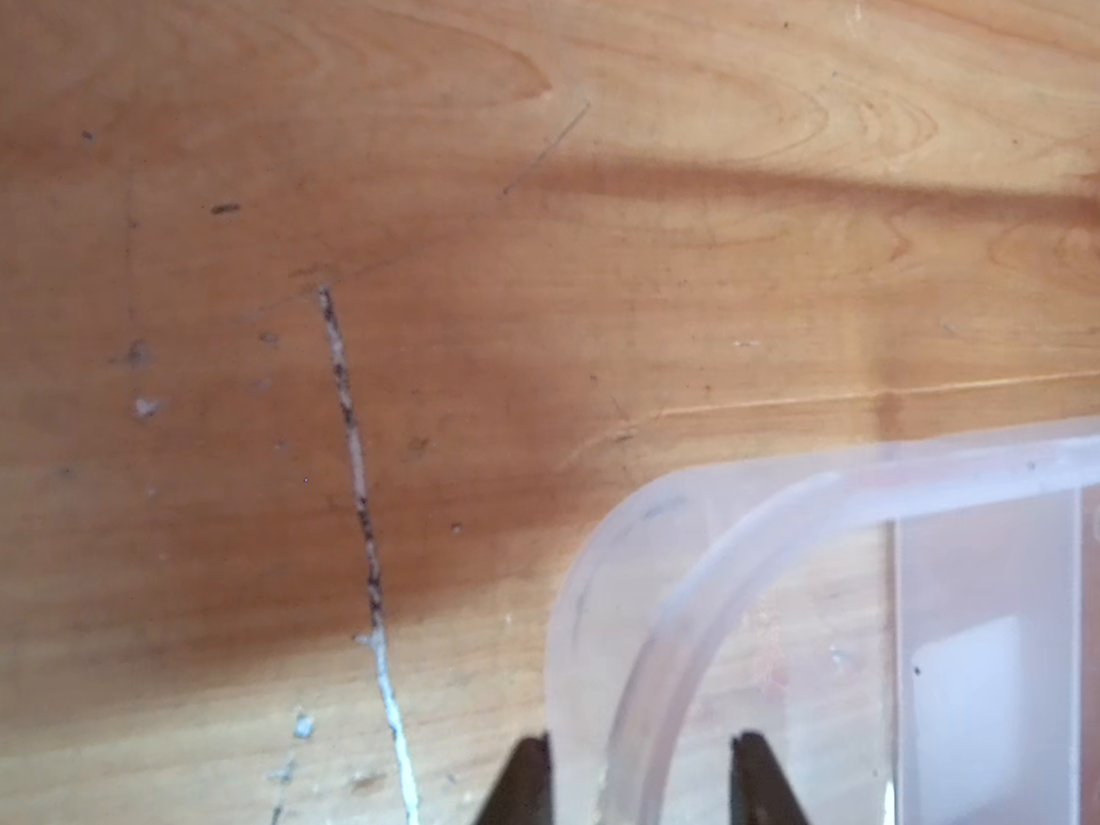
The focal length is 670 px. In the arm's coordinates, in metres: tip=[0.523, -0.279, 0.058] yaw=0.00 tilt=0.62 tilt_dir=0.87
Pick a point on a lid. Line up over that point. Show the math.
Lid: at (1035, 694)
Spot straight below the gripper: (559, 678)
Error right in the picture ≈ 0.130 m
Error up in the picture ≈ -0.025 m
Picture right, in the arm's axes = (cos(yaw), sin(yaw)) = (cos(0.00), sin(0.00)) = (1.000, 0.000)
Picture up, in the arm's axes = (-sin(yaw), cos(yaw)) = (0.000, 1.000)
Move = error right × picture right + error up × picture up = 0.130 × (1.000, 0.000) + (-0.025) × (0.000, 1.000) = (0.130, -0.025) m
Goal = tip + move = (0.523, -0.279) + (0.130, -0.025) = (0.653, -0.304) m
Length of the move = √(0.130² + (-0.025)²) = 0.132 m
Lined up before moving (within 0.02 m)? 0.132 ≥ 0.02, so no
